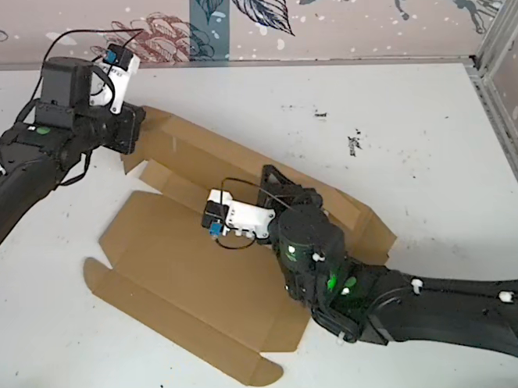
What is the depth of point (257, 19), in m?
1.21
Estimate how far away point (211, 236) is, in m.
0.74
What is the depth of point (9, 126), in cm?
66.2
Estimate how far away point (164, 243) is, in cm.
96.8
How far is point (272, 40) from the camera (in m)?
1.24
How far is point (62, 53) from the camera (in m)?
1.25
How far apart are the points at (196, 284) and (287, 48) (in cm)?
57.2
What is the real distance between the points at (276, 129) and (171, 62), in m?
0.29
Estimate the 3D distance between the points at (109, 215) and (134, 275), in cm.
11.8
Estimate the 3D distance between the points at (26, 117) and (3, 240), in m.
0.19
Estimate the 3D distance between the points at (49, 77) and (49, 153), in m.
0.11
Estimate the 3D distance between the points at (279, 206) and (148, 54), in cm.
61.2
